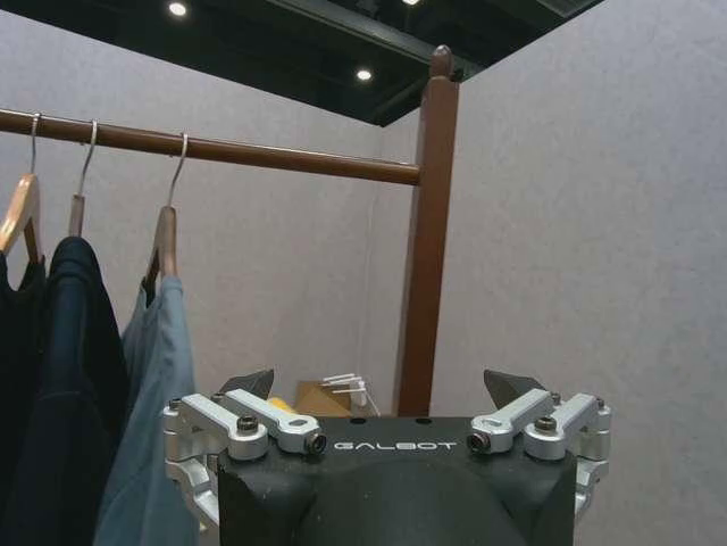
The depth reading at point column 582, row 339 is 833 mm.
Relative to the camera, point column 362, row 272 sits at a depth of 1411 mm.
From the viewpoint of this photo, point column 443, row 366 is 1118 mm away.
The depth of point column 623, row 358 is 766 mm.
